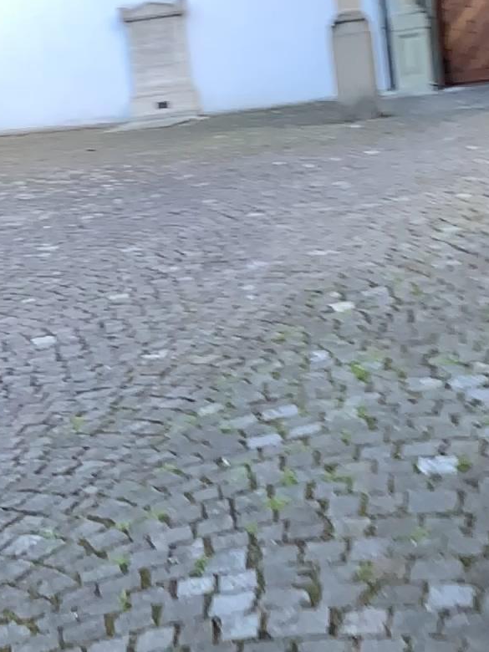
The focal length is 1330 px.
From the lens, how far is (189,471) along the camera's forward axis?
11.8 ft

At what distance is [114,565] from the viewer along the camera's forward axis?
3.07 meters

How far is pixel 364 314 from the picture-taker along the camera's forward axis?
195 inches

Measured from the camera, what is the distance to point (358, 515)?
311 cm

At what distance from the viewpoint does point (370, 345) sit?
4512 millimetres
